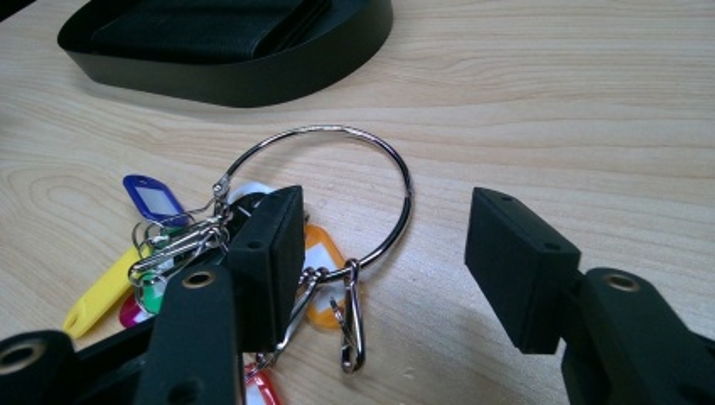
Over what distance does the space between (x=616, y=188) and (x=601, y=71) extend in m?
0.072

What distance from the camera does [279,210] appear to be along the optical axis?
9.0 cm

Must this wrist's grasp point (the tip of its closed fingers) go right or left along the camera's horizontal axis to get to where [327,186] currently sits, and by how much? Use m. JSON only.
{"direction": "left", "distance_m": 0.022}

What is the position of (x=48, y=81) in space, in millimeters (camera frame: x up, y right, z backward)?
(104, -268, -316)

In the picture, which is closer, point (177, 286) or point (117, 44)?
point (177, 286)

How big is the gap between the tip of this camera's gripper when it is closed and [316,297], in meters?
0.040

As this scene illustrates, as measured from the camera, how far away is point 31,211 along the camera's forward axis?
21.1 cm

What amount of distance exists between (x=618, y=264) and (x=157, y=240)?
17.1 cm

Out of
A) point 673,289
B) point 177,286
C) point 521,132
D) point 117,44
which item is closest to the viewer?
point 177,286

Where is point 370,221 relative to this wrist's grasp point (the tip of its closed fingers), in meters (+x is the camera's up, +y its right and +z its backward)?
(-0.002, -0.003, -0.039)

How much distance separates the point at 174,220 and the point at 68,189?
0.107m

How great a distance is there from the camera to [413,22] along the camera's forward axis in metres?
0.239

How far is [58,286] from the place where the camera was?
0.170 metres

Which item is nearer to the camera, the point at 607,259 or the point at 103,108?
the point at 607,259

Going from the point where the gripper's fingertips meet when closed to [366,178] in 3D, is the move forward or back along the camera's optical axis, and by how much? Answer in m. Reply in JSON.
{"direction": "forward", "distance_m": 0.054}

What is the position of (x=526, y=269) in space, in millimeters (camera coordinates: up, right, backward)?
(-13, 34, -72)

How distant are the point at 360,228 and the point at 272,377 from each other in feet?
0.206

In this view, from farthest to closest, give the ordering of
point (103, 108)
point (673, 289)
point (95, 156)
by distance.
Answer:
1. point (103, 108)
2. point (95, 156)
3. point (673, 289)

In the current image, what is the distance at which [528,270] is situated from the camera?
7.2cm

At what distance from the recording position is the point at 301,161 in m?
0.183

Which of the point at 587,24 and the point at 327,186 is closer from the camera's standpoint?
the point at 327,186

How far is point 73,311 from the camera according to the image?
15.6cm

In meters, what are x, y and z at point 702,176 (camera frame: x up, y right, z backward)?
(0.009, 0.124, -0.131)

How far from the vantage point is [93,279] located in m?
0.167

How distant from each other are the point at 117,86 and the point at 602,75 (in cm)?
32.2

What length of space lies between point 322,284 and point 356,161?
68 millimetres

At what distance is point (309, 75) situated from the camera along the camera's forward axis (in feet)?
0.675
